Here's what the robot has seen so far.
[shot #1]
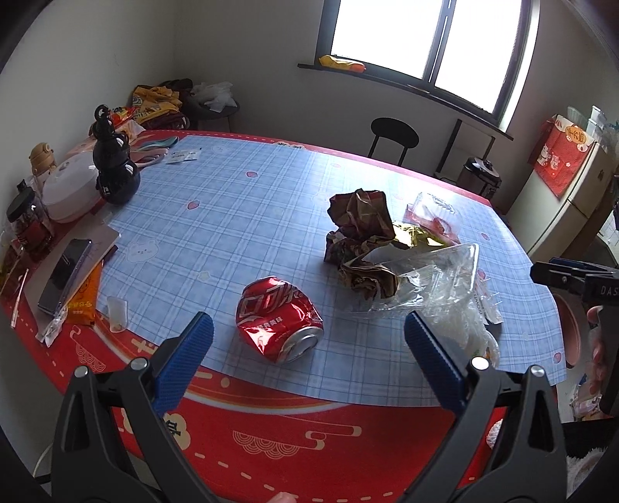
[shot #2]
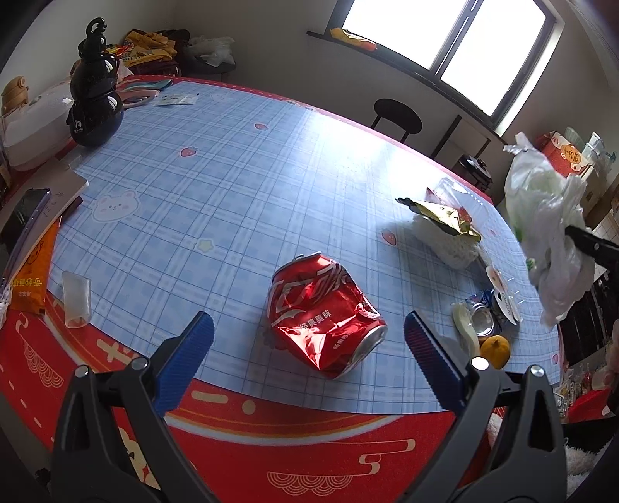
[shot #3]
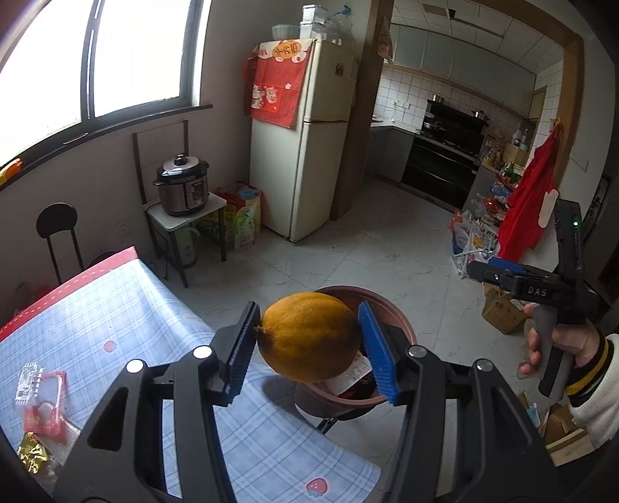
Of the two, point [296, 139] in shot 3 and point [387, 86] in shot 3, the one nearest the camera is point [296, 139] in shot 3.
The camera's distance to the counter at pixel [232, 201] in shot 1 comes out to 449 mm.
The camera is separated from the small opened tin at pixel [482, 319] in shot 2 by 267 mm.
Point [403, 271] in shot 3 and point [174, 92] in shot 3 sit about 2007 mm from each other.
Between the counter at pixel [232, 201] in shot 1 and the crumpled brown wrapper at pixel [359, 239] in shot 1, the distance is 265 mm.
